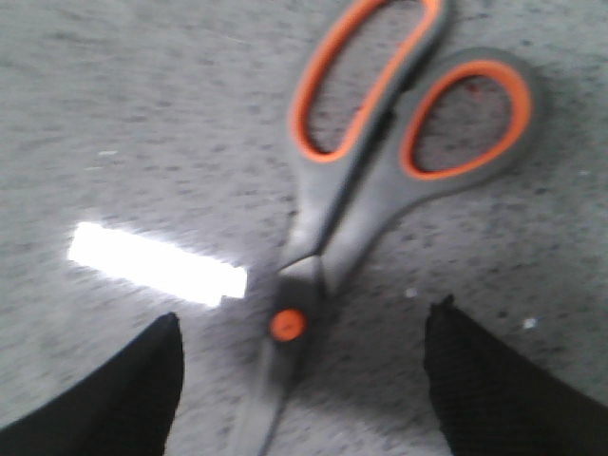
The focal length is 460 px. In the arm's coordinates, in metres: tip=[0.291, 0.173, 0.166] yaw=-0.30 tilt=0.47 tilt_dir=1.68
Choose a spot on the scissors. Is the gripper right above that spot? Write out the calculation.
Scissors: pixel (347, 201)
Where the gripper would land: (334, 319)
Gap right in the picture ≈ 0.008 m
Gap up in the picture ≈ 0.039 m
Picture right, in the arm's axes = (cos(yaw), sin(yaw)) = (cos(-0.30), sin(-0.30)) = (0.955, -0.296)
Picture up, in the arm's axes = (-sin(yaw), cos(yaw)) = (0.296, 0.955)
Move = gap right * picture right + gap up * picture up = 0.008 * (0.955, -0.296) + 0.039 * (0.296, 0.955) = (0.019, 0.035) m
Target = tip + move = (0.291, 0.173) + (0.019, 0.035) = (0.310, 0.208) m
Length of the move = sqrt(0.019^2 + 0.035^2) = 0.040 m
Lined up (within 0.02 m)? 0.040 >= 0.02, so no
